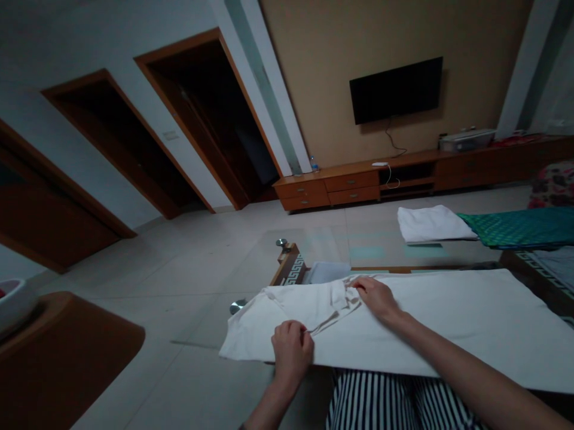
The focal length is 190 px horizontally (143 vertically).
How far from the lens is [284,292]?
536 millimetres

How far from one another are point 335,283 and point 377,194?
154.8 cm

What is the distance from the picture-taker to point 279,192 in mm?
1972

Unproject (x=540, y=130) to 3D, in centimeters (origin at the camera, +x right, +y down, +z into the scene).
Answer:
(201.6, -90.8, 120.4)

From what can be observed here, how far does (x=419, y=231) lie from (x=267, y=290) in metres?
0.55

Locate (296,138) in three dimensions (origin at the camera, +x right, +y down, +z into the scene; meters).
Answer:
(0.113, -1.046, 1.981)

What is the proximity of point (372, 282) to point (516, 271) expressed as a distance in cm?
67.3

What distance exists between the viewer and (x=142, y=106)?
2.18 m

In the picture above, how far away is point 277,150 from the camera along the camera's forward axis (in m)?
2.06

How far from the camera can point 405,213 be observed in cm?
69.7

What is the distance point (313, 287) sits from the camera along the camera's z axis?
0.51 meters

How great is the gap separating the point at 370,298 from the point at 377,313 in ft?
0.12

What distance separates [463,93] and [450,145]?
21.94 inches

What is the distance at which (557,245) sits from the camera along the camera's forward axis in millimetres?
382

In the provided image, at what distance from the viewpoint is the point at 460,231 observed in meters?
0.50

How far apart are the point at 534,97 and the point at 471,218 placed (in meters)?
1.85

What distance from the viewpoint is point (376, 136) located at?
182.1cm

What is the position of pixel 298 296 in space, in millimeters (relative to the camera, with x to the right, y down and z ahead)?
(35, 301, 506)
